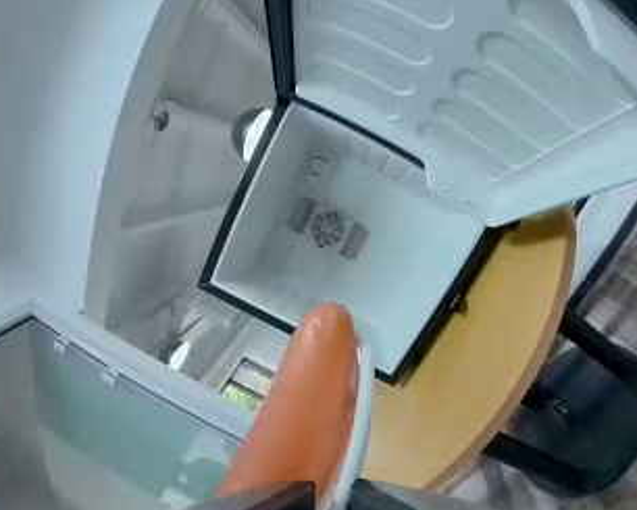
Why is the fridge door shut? It isn't shut; it's open.
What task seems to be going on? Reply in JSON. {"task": "putting food into or taking it out of a small fridge"}
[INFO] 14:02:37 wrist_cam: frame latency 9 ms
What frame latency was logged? The logged frame latency was 9 ms.
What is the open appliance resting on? A rounded wooden tabletop
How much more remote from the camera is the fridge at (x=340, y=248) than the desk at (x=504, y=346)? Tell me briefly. 403mm more distance.
